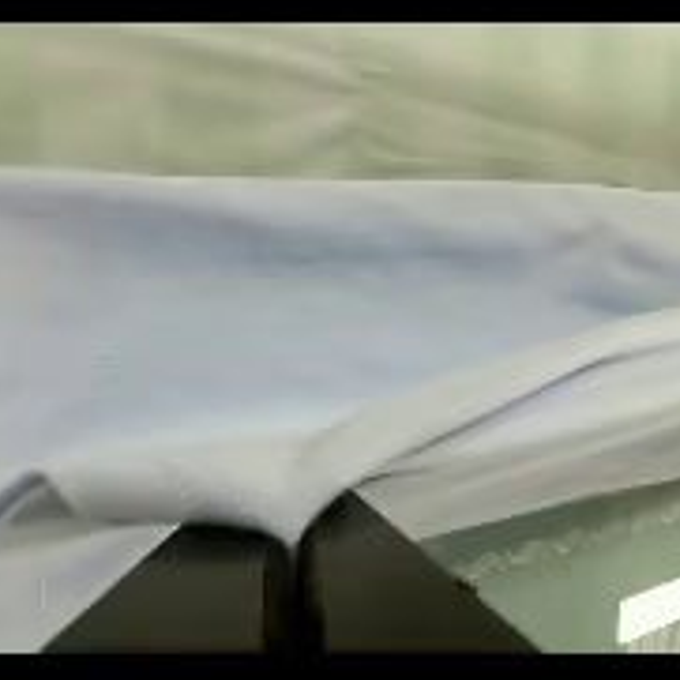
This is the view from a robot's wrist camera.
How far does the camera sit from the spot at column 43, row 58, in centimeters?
~24.2 cm

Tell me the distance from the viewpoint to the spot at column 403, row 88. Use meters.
~0.339 m

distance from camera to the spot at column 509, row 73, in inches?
~15.1 in

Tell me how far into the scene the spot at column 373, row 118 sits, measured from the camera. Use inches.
~12.9 in

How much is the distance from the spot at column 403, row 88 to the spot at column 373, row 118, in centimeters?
~2.1 cm

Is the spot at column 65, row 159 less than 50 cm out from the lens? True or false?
true

